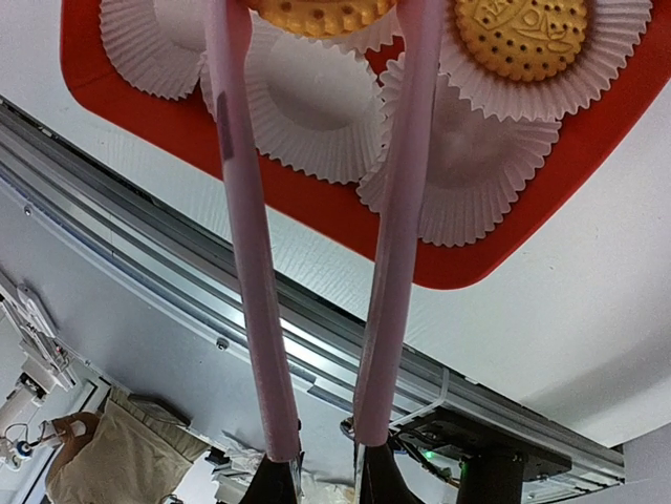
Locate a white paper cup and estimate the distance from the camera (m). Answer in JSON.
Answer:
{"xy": [316, 117], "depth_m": 0.152}

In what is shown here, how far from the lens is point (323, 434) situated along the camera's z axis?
38.0cm

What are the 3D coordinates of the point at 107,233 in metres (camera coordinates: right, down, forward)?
(-0.178, -0.015, 0.254)

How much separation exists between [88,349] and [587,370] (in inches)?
26.80

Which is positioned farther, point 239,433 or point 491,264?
point 239,433

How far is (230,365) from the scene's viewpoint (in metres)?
0.33

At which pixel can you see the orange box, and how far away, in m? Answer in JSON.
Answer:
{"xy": [346, 225], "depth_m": 0.130}

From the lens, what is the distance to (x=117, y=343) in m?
0.42

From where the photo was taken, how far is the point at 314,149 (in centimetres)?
14.4

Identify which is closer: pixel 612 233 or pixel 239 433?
pixel 612 233

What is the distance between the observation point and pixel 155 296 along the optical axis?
282 millimetres

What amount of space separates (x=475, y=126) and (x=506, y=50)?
0.121 feet

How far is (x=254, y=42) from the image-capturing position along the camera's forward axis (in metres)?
0.12

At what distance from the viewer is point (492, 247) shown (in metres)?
0.12

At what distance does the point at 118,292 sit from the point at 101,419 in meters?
0.71

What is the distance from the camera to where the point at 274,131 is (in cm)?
14.4

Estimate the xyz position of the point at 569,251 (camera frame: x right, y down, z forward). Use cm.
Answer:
(12.4, -0.1, 15.7)

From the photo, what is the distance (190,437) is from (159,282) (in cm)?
69.7

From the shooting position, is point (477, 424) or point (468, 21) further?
point (477, 424)
